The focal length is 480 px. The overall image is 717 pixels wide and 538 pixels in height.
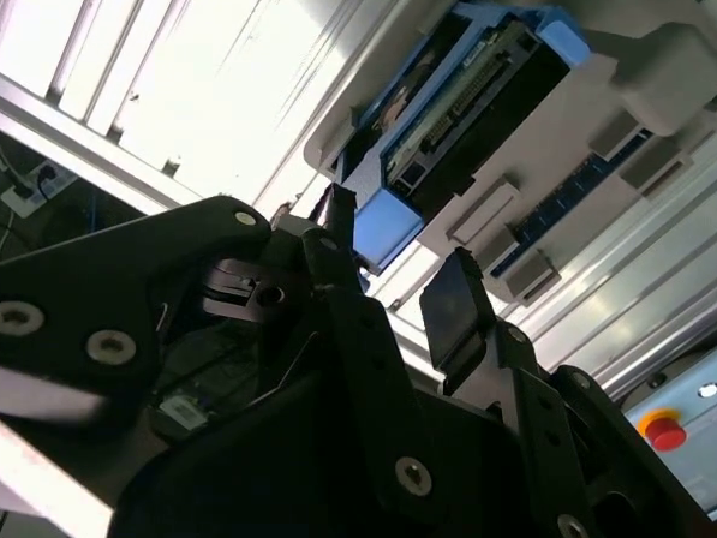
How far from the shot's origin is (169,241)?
92 mm

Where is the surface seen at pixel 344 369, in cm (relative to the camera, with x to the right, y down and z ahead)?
(-0.2, 1.7, 7.9)

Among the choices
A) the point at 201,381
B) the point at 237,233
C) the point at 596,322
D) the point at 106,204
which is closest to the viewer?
the point at 237,233

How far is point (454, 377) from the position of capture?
0.127 meters

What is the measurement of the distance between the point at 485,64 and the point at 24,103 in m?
0.295

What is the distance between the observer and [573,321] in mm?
401

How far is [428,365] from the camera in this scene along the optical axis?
0.424 metres

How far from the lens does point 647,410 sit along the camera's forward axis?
1.321ft

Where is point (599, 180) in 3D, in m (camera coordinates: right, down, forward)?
(0.154, -0.056, 0.299)

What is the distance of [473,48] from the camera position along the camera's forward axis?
175 mm

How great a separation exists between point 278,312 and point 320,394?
3.1cm

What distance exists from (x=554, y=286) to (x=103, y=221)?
46.16 inches

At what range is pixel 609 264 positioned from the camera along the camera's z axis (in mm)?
372

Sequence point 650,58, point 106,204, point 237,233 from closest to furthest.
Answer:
point 237,233 < point 650,58 < point 106,204

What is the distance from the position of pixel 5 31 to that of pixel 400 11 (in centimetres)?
23.3

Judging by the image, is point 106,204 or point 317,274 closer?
point 317,274

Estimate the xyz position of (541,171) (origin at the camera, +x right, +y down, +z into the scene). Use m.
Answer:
(0.124, -0.067, 0.321)

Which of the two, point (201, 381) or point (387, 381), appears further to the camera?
point (201, 381)

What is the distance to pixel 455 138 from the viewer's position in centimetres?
16.2

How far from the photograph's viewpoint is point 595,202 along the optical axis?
1.103ft

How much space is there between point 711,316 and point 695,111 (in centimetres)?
31.5

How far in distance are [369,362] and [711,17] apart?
0.328 m

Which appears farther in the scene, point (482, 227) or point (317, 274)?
point (482, 227)
